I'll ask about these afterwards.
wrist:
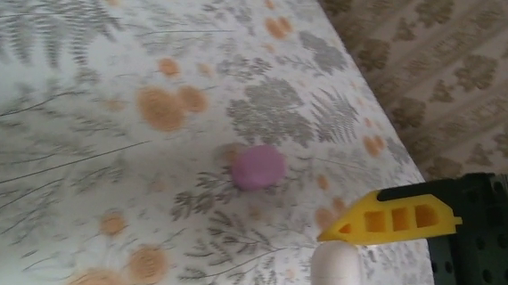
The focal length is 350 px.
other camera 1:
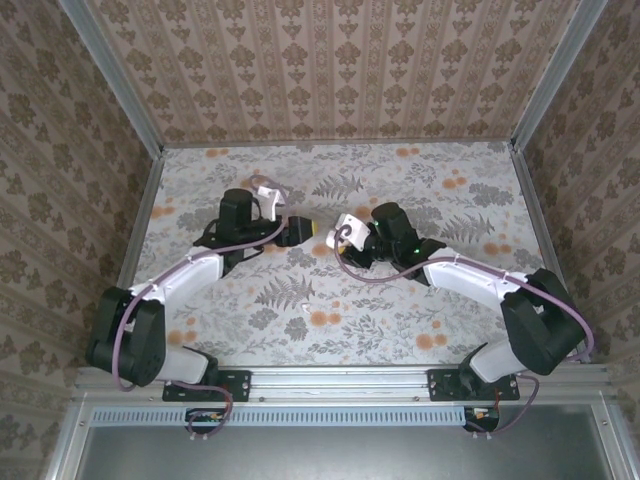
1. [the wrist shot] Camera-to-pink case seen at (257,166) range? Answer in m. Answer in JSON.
{"value_m": 0.333}
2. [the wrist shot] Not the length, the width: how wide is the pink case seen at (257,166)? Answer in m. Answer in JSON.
{"value_m": 0.042}
